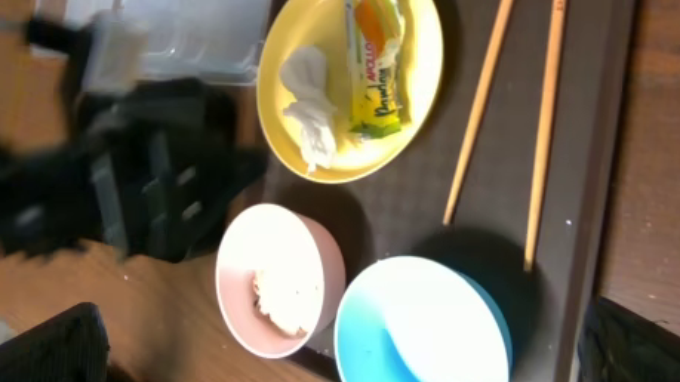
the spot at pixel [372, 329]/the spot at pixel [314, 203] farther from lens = the spot at pixel [314, 203]
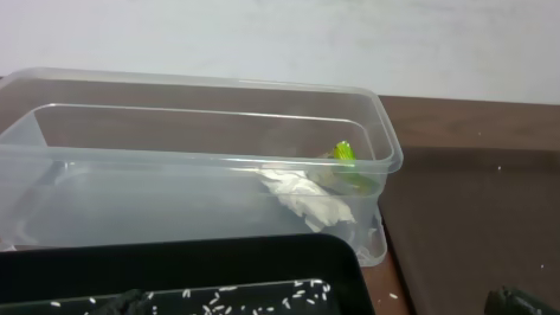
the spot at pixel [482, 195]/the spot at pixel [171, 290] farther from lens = the spot at pixel [482, 195]
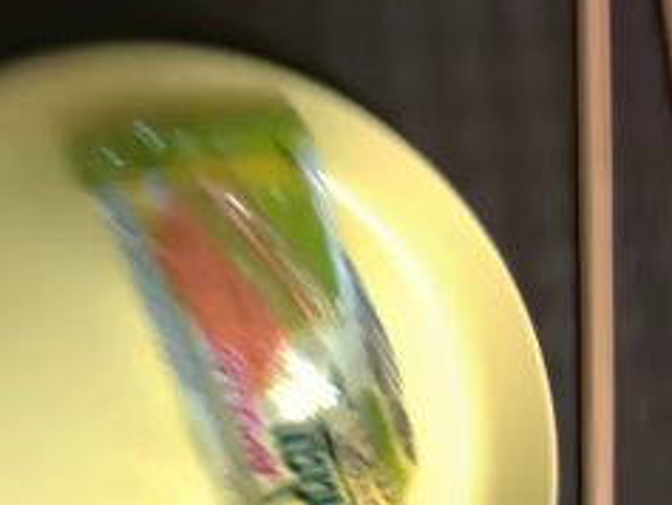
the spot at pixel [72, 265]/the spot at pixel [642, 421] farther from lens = the spot at pixel [642, 421]
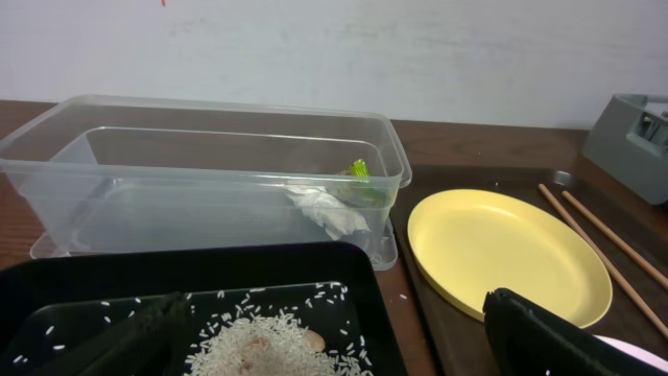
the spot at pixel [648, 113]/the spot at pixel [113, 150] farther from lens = the spot at pixel [648, 113]
